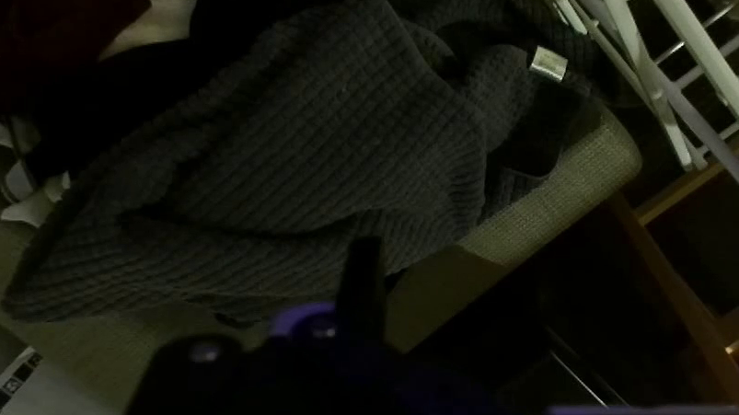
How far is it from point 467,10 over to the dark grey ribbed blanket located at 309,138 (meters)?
0.298 meters.

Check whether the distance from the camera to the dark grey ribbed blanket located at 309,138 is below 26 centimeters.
No.

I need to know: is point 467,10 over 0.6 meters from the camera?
Yes.

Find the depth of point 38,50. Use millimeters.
700 millimeters.

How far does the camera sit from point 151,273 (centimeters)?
63.5 centimeters.

